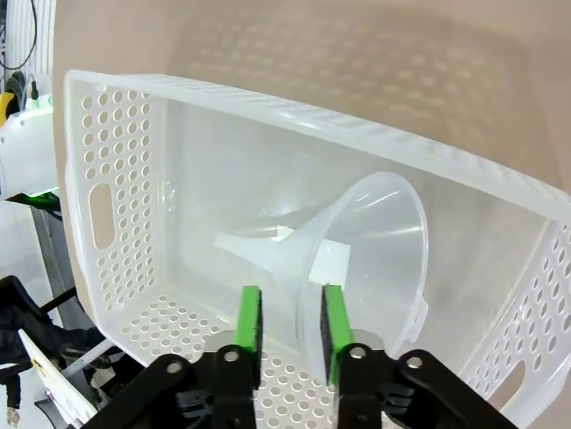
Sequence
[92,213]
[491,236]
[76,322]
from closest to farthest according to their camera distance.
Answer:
1. [491,236]
2. [92,213]
3. [76,322]

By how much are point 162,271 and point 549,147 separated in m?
0.309

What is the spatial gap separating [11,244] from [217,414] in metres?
2.885

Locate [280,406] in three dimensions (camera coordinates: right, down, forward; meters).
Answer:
(-0.004, 0.140, 0.238)

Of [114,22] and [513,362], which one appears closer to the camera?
[513,362]

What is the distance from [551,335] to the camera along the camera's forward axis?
0.120 metres

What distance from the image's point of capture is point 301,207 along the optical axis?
0.736ft

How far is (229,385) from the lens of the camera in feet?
0.292

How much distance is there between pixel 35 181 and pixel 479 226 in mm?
588

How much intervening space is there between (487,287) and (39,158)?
589 mm

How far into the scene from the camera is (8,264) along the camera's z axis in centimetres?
213.3

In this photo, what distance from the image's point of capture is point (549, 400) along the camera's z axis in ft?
0.367

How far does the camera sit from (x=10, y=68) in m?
0.596

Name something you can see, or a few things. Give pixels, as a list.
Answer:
- clear funnel (377, 241)

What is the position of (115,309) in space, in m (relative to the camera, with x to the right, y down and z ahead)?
(-0.143, 0.080, 0.274)

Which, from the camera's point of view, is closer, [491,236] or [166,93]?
[166,93]

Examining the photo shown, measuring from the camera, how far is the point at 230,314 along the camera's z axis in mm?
295

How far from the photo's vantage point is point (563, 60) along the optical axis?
0.124 metres
